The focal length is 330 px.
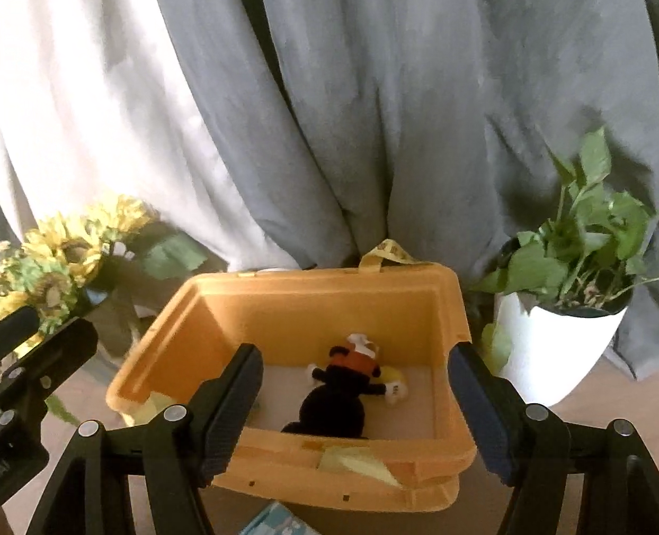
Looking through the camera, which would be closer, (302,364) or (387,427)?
(387,427)

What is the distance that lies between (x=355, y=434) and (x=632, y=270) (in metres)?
0.275

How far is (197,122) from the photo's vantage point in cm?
38.4

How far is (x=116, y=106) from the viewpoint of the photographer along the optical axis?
288mm

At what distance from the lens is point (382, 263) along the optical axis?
1.027ft

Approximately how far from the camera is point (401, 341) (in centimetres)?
33.3

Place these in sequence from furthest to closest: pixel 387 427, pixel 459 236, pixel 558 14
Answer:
pixel 459 236 → pixel 387 427 → pixel 558 14

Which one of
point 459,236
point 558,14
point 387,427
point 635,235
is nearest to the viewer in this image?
point 635,235

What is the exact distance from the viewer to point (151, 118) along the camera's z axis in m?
0.327

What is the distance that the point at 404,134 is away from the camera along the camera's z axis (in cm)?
26.6

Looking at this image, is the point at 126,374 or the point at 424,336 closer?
the point at 126,374

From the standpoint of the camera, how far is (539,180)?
30.7 centimetres

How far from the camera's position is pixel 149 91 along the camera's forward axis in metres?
0.319

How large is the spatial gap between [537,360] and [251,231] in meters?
0.392

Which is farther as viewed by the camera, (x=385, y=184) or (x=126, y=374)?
(x=385, y=184)

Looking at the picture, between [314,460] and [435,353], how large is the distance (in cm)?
17.8

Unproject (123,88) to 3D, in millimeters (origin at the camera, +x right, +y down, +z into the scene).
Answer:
(-250, -208, 286)

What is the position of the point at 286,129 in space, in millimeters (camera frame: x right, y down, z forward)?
(-44, -136, 301)

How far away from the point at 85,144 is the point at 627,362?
78.0 centimetres

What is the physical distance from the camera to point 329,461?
0.157 meters

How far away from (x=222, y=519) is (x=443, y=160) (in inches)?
16.07

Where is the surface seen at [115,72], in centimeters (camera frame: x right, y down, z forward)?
(-26.0, -22.5, 27.2)

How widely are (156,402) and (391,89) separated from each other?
36.7 centimetres
